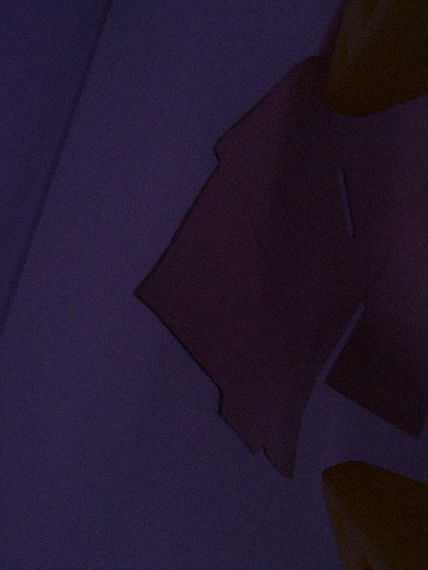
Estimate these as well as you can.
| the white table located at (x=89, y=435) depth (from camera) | 30cm |
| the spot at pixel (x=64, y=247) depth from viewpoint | 41cm |
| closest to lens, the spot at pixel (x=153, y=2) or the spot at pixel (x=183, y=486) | the spot at pixel (x=183, y=486) |
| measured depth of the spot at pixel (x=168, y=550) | 24cm |
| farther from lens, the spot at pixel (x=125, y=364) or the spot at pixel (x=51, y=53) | the spot at pixel (x=51, y=53) |
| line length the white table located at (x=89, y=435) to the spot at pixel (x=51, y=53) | 57cm |
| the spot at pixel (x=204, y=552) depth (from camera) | 23cm |
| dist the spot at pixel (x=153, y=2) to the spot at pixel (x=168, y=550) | 68cm |
